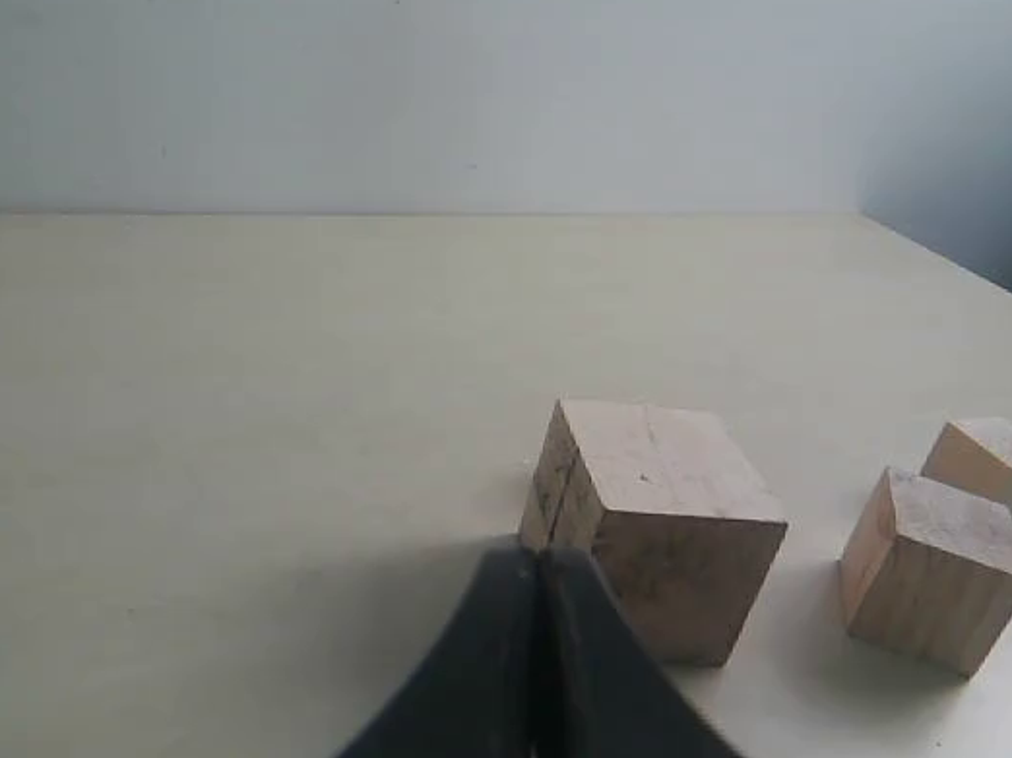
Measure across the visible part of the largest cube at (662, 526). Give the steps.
Actual size ≈ 10.9 cm
Endpoints: (536, 469), (765, 573)
Size in the image = √((765 − 536)² + (573 − 469)²) = 252 px
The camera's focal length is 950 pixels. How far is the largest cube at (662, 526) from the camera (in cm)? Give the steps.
Distance = focal length × actual size / size in the image = 950 × 10.9 / 252 = 41.1 cm
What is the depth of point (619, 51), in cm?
81.3
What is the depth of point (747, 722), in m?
0.389
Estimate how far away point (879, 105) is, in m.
1.025
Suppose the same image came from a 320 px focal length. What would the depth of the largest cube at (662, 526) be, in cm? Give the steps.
Distance = focal length × actual size / size in the image = 320 × 10.9 / 252 = 13.8 cm
